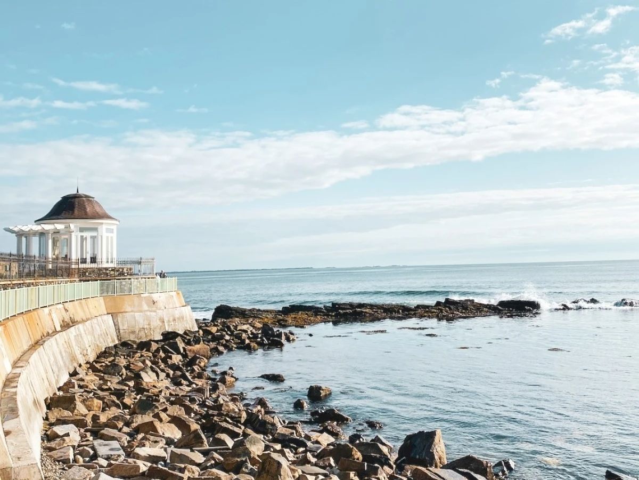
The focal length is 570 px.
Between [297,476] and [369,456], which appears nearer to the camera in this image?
[297,476]

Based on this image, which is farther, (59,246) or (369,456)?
(59,246)

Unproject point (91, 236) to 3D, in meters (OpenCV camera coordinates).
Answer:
(-16.49, -0.29, 41.41)

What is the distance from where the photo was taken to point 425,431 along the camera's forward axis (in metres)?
13.7

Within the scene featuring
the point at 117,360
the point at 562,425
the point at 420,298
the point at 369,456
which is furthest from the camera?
the point at 420,298

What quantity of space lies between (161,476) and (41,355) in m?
7.01

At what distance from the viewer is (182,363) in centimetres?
2570

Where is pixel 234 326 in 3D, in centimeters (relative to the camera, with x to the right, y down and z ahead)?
(-598, 602, 4009)

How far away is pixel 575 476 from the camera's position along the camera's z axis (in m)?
12.2

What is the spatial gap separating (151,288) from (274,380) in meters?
11.2

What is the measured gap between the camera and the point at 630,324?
42.1 m

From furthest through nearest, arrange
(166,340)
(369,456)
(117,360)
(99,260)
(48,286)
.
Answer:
(99,260) > (166,340) > (117,360) > (48,286) > (369,456)

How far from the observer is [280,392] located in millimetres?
20859

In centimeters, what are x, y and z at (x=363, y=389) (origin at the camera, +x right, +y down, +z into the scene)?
(162, 550, 2108)

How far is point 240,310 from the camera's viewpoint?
183 ft

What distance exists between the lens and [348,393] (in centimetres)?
2038

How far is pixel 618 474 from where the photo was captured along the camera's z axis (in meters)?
12.0

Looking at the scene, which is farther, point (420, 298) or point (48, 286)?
point (420, 298)

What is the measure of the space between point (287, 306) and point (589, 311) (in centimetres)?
3038

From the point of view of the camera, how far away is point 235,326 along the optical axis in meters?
40.2

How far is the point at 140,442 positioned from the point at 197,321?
35242 millimetres

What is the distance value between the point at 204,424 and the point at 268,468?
18.3 feet

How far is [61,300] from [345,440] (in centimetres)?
1224
